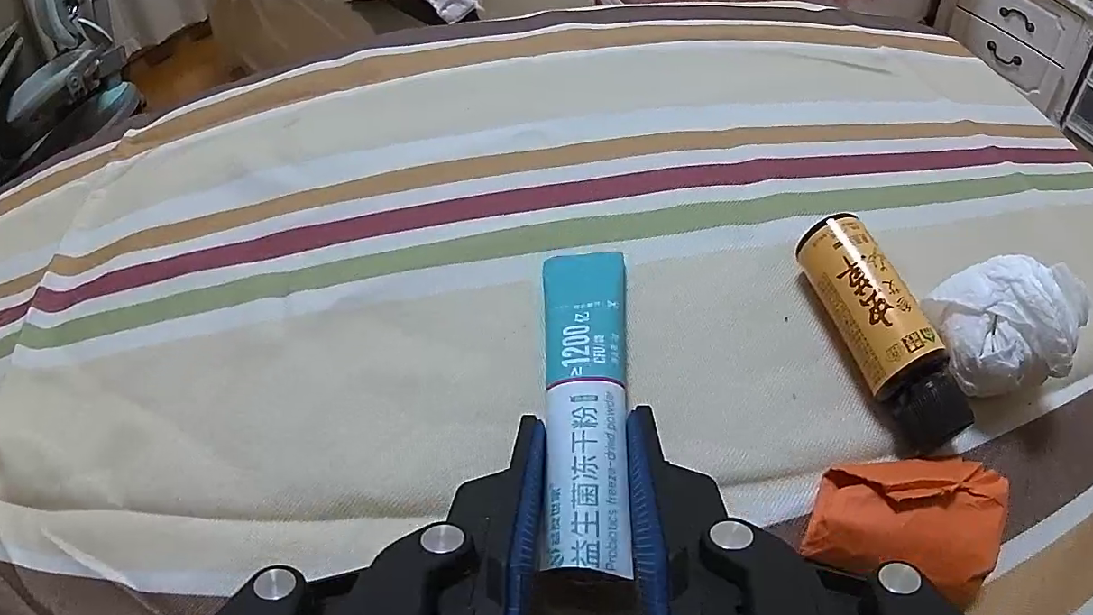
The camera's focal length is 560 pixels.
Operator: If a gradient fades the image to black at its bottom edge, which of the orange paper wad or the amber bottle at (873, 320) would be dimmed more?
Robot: the orange paper wad
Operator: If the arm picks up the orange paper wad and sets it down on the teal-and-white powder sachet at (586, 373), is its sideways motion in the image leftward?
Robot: yes
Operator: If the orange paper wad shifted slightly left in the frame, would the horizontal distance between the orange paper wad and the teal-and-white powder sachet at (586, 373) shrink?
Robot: yes
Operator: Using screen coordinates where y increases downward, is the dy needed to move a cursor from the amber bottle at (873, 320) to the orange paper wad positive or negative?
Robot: positive
